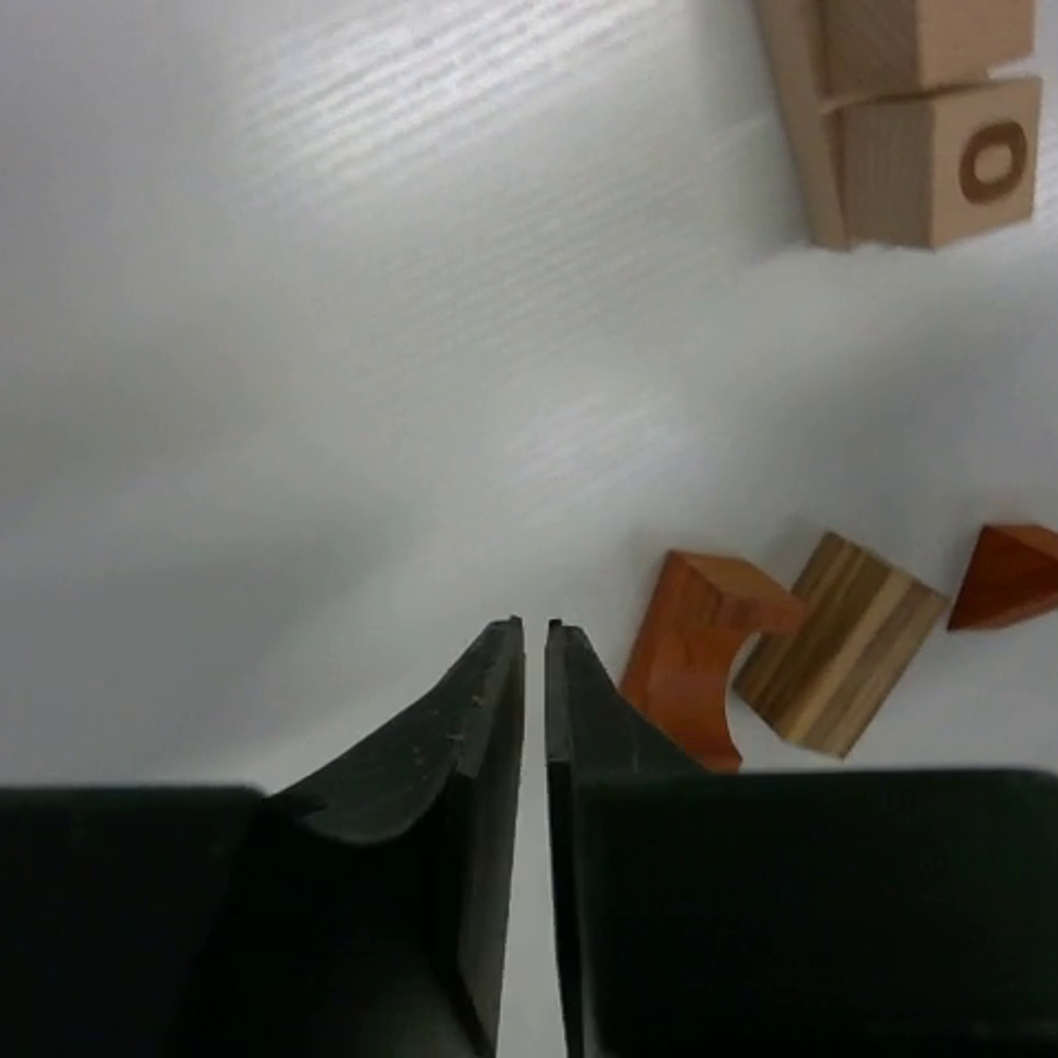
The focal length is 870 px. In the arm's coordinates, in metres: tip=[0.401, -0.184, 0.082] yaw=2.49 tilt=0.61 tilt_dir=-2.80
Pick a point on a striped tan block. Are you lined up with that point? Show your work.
Striped tan block: at (818, 682)
Spot straight below the gripper: (436, 507)
Offset right in the image ≈ 0.104 m
Offset up in the image ≈ -0.061 m
Image right, in the arm's axes = (cos(yaw), sin(yaw)) = (cos(2.49), sin(2.49)) = (-0.795, 0.606)
Image up, in the arm's axes = (-sin(yaw), cos(yaw)) = (-0.606, -0.795)
Move = offset right × image right + offset up × image up = 0.104 × (-0.795, 0.606) + (-0.061) × (-0.606, -0.795) = (-0.046, 0.112) m
Goal = tip + move = (0.401, -0.184) + (-0.046, 0.112) = (0.355, -0.072) m
Length of the move = √((-0.046)² + 0.112²) = 0.121 m
Lined up (within 0.02 m)? 0.121 ≥ 0.02, so no
